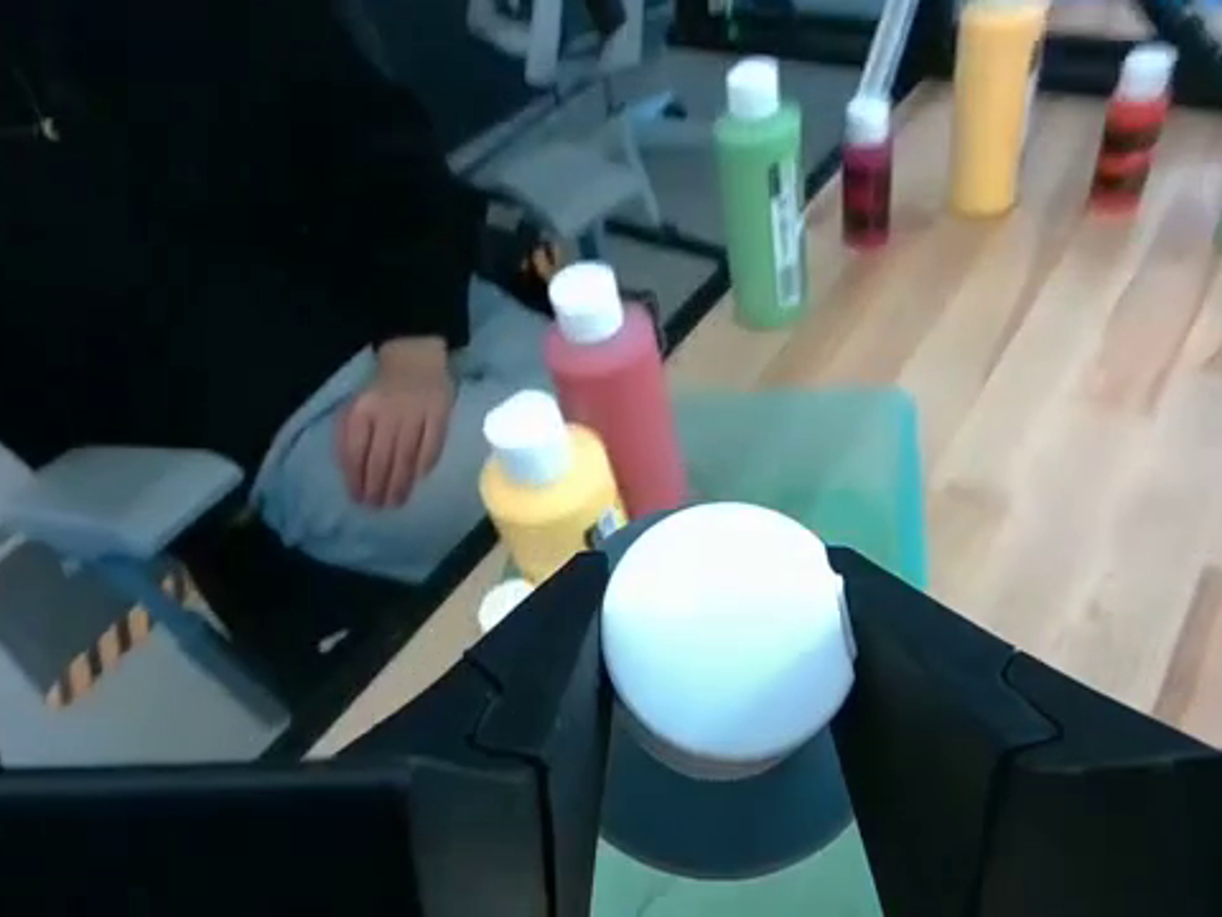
please estimate depth for the white cap seen at column 726, row 648
(in cm) Tell me briefly.
8.4 centimeters, roughly.
How wide is the white cap seen at column 726, row 648, so I know how far to open the claw? (in cm) Tell me briefly.
Maybe 2.5 centimeters.
Give me the depth of the red bottle seen at column 1141, row 103. (in cm) Answer in a sentence.
It's 50.9 centimeters away.
How far is the yellow bottle seen at column 546, row 485 to the small pink bottle seen at column 602, row 355? (in cm) Answer in a sentence.
I'd say 7.2 centimeters.
